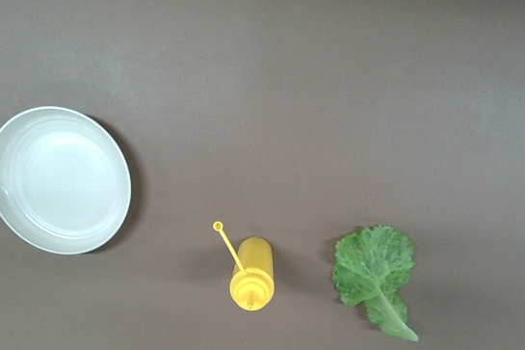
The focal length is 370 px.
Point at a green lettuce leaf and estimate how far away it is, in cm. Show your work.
Pixel: (374, 265)
Edges: (371, 228), (375, 324)
Apparent size = sqrt((375 - 371)^2 + (324 - 228)^2) = 96 px
Physical size ≈ 13.9 cm
Depth = focal length * physical size / apparent size = 370 * 13.9 / 96 = 53.6 cm
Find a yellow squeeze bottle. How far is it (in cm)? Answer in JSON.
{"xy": [252, 284], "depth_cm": 38.7}
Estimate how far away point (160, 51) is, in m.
0.478
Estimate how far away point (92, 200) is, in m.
0.520
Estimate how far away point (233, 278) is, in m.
0.405
